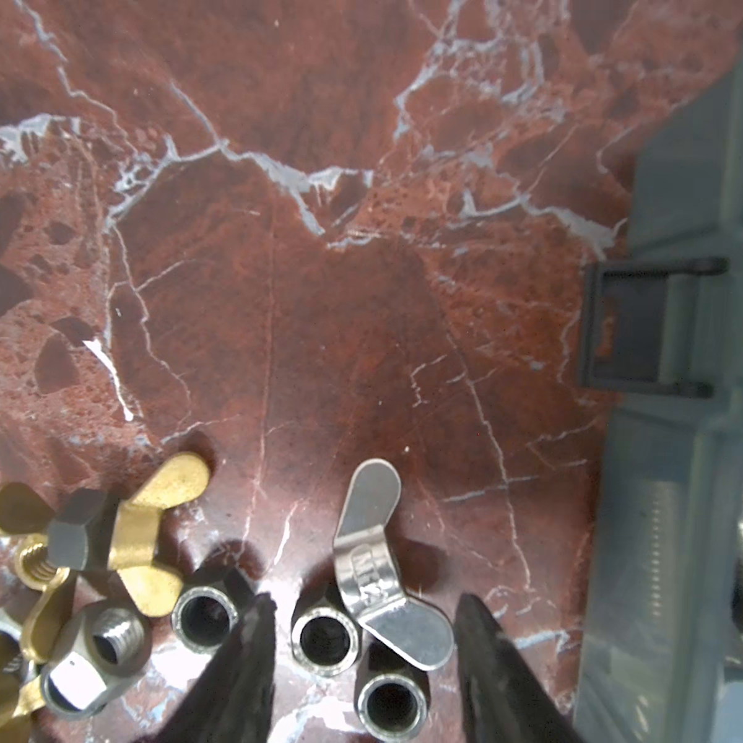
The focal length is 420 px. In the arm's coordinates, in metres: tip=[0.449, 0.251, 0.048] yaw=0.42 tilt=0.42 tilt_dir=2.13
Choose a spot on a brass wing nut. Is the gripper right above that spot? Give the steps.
Brass wing nut: at (179, 481)
Going straight down, the gripper lands at: (372, 560)
Error right in the image ≈ -0.058 m
Error up in the image ≈ 0.018 m
Image right, in the arm's axes = (cos(yaw), sin(yaw)) = (cos(0.42), sin(0.42)) = (0.913, 0.408)
Image up, in the arm's axes = (-sin(yaw), cos(yaw)) = (-0.408, 0.913)
Move = error right * image right + error up * image up = -0.058 * (0.913, 0.408) + 0.018 * (-0.408, 0.913) = (-0.060, -0.007) m
Goal = tip + move = (0.449, 0.251) + (-0.060, -0.007) = (0.389, 0.244) m
Distance to move = sqrt((-0.060)^2 + (-0.007)^2) = 0.060 m
Lined up (within 0.02 m)? 0.060 >= 0.02, so no
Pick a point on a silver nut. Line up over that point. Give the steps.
Silver nut: at (93, 669)
Going straight down, the gripper lands at: (372, 560)
Error right in the image ≈ -0.076 m
Error up in the image ≈ -0.027 m
Image right, in the arm's axes = (cos(yaw), sin(yaw)) = (cos(0.42), sin(0.42)) = (0.913, 0.408)
Image up, in the arm's axes = (-sin(yaw), cos(yaw)) = (-0.408, 0.913)
Move = error right * image right + error up * image up = -0.076 * (0.913, 0.408) + (-0.027) * (-0.408, 0.913) = (-0.058, -0.056) m
Goal = tip + move = (0.449, 0.251) + (-0.058, -0.056) = (0.391, 0.195) m
Distance to move = sqrt((-0.058)^2 + (-0.056)^2) = 0.081 m
Lined up before the move (within 0.02 m)? 0.081 >= 0.02, so no
